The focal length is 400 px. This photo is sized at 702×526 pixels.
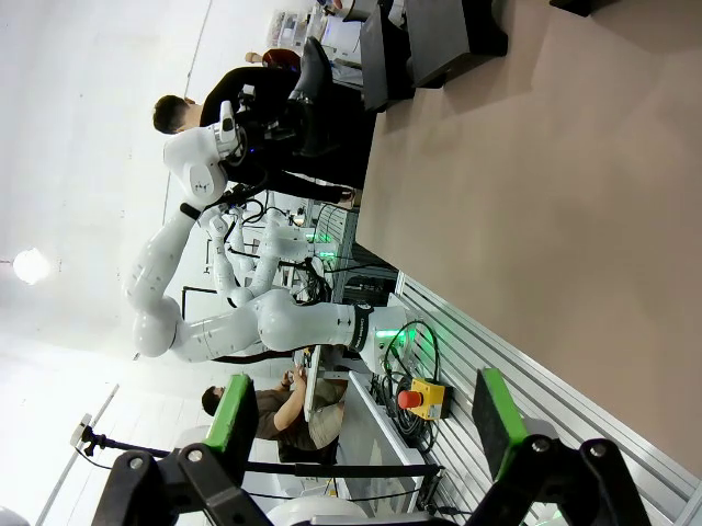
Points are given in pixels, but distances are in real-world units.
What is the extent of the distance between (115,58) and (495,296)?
531.9 centimetres

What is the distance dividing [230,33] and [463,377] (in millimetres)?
5205

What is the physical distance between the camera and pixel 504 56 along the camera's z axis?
48.5 centimetres

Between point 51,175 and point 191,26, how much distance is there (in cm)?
260.0

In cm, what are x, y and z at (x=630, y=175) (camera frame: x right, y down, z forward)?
(24.0, -8.3, 27.6)

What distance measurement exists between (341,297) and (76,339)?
3.625 metres

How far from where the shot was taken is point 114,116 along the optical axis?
12.938 feet

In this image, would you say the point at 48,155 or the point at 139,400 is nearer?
the point at 139,400

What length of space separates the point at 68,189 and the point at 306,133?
178.33 inches

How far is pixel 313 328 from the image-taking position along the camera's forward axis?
0.973 meters

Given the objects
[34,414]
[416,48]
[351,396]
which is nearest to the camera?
[416,48]

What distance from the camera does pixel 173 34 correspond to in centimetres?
409.0

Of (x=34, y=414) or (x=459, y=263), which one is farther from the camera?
(x=34, y=414)

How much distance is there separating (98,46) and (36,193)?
1.997 m

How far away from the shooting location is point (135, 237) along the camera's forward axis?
13.955ft

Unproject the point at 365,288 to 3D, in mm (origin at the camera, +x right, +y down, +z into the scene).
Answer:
(77, 98, 2235)

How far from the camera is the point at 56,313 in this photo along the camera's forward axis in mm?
3929

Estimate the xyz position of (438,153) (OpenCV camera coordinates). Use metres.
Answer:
(0.156, -0.213, 0.685)

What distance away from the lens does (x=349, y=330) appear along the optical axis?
39.97 inches

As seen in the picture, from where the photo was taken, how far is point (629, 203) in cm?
27.7

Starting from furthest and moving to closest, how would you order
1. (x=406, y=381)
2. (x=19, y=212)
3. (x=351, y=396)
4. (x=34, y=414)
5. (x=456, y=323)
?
1. (x=19, y=212)
2. (x=34, y=414)
3. (x=351, y=396)
4. (x=406, y=381)
5. (x=456, y=323)

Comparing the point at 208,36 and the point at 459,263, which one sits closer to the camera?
the point at 459,263

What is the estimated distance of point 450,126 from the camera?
0.646 m
